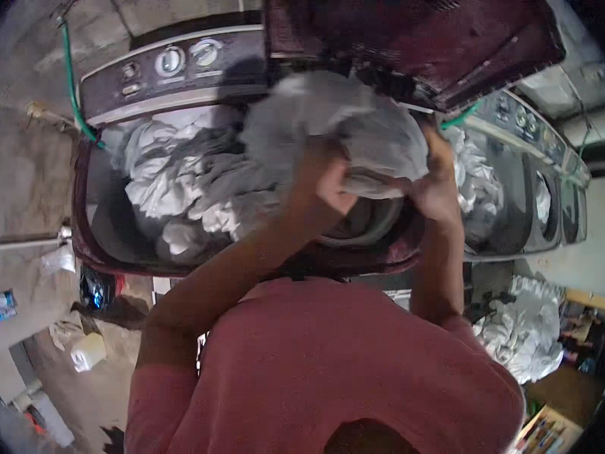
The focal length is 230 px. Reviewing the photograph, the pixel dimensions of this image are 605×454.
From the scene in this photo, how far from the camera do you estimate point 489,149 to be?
63.9cm

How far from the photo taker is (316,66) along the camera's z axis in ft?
1.11

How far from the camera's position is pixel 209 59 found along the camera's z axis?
1.080 feet

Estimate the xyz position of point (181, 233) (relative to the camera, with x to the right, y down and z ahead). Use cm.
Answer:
(-27.1, 1.4, 47.1)

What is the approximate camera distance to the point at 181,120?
21.02 inches

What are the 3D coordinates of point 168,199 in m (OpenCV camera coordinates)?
(-0.319, -0.067, 0.485)

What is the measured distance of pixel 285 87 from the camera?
0.25 metres

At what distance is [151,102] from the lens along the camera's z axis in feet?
1.22

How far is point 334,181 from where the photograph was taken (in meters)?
0.26

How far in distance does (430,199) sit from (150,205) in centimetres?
58.9

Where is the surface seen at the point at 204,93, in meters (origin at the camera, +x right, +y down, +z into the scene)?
(-0.195, -0.274, 0.385)

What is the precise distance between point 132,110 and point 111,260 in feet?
1.20

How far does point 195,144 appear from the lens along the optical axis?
55.1cm

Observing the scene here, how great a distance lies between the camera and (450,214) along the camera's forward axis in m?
0.23
